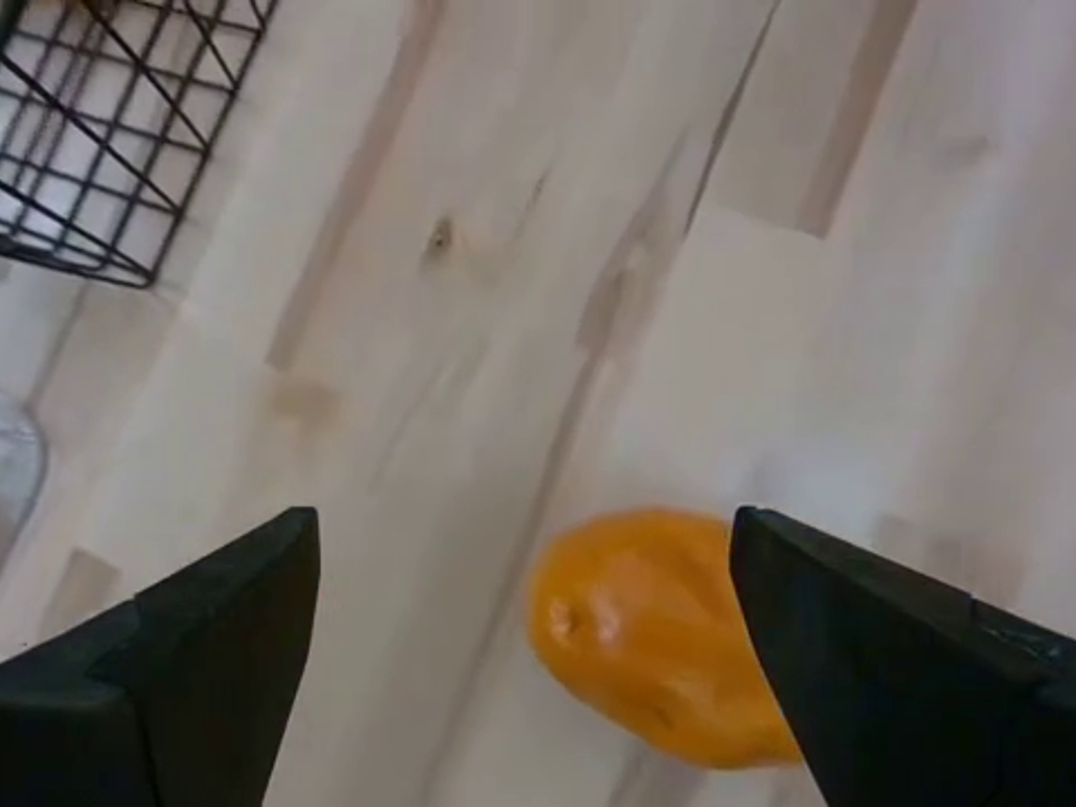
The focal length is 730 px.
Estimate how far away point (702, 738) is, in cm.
18.3
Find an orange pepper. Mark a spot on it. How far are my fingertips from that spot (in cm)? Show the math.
Where the fingertips would meet: pixel (530, 537), depth: about 11.0 cm
Orange pepper: pixel (639, 639), depth: about 18.9 cm
Forward = object depth - fingertip depth = 18.9 - 11.0 = 7.9 cm
Right of the fingertips: about 3.6 cm
Down from the fingertips: about 4.1 cm
Total distance = sqrt(forward^2 + right^2 + down^2) = sqrt(7.9^2 + 3.6^2 + 4.1^2) = 9.6 cm
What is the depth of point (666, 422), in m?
0.247
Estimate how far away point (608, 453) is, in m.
0.250
